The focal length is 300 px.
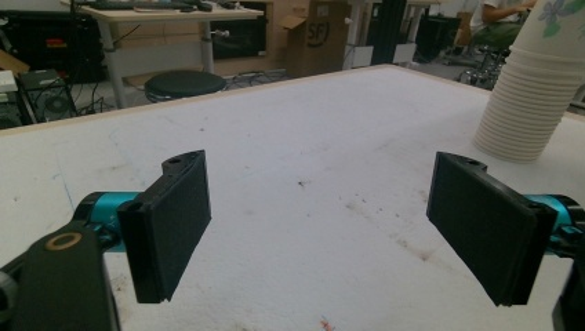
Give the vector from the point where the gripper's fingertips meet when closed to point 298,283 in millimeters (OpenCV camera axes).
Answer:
(-6, 67, 75)

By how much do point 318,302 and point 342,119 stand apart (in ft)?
0.95

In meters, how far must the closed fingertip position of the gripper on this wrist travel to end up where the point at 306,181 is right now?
0.17

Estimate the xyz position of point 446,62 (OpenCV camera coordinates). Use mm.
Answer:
(1825, -1217, 3538)

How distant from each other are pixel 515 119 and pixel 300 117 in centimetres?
25.1

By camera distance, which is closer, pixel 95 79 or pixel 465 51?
pixel 95 79

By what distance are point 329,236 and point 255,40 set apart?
2805 millimetres

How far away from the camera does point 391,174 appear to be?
30.6 cm

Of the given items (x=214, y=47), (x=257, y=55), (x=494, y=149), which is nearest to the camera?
(x=494, y=149)

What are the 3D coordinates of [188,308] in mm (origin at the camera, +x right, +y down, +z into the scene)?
(-59, 81, 170)

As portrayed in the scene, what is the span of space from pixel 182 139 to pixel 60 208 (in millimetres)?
138

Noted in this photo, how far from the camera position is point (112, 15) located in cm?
115.1

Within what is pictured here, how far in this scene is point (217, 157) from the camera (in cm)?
31.1

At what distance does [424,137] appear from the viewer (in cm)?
38.7

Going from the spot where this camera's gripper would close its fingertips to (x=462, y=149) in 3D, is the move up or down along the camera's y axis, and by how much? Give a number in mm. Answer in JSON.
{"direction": "up", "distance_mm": 26}

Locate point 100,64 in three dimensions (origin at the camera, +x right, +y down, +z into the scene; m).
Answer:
(-1.412, -0.741, 2.178)

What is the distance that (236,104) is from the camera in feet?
1.46

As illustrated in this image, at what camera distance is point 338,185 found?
11.13 inches

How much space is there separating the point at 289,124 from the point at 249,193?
0.16 meters

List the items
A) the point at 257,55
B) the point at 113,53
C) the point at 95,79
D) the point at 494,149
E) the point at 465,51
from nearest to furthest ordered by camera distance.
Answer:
the point at 494,149 → the point at 113,53 → the point at 95,79 → the point at 257,55 → the point at 465,51

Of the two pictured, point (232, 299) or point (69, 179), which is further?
point (69, 179)

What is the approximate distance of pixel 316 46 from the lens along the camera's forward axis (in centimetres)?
257.1

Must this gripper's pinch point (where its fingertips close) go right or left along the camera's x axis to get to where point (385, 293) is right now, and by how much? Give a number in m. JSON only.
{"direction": "right", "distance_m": 0.049}

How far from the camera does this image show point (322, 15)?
8.077ft

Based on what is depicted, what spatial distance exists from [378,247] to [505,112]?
0.24 meters

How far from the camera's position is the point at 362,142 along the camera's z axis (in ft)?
1.19

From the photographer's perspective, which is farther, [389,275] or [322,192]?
[322,192]
